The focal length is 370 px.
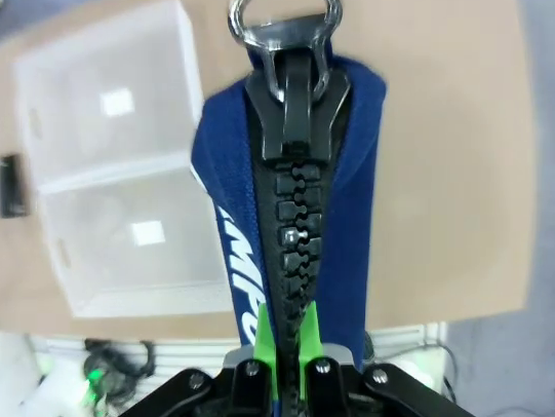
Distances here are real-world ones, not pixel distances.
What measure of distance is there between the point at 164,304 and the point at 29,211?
0.328 metres

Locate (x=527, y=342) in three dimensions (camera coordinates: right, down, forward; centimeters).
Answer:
(128.1, 67.5, 150.7)

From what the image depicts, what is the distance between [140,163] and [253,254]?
16.56 inches

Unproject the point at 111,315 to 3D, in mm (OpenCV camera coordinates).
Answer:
(-263, 167, 530)

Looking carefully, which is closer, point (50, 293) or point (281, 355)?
point (281, 355)

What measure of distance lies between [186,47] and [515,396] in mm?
2236

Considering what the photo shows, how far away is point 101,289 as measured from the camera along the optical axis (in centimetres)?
60.2

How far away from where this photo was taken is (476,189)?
1.653 ft

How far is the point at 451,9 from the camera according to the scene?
44.4cm

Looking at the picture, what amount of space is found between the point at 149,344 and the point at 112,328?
18.7cm

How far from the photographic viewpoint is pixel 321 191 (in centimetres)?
10.5

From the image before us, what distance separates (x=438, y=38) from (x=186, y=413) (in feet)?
1.768

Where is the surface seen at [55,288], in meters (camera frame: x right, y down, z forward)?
(-0.429, 0.150, 0.618)

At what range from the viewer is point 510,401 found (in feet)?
5.231

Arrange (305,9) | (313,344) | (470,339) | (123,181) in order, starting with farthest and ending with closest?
(470,339) > (123,181) > (305,9) > (313,344)

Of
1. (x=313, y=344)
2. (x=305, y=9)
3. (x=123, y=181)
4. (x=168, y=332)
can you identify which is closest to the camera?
(x=313, y=344)

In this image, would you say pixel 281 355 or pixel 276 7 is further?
pixel 276 7

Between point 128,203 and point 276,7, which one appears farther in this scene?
point 128,203

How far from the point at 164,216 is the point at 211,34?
282 mm

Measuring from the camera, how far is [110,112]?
0.528 m

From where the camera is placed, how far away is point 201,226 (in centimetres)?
55.8

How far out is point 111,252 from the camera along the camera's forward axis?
22.97 inches

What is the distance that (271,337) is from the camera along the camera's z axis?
0.117m
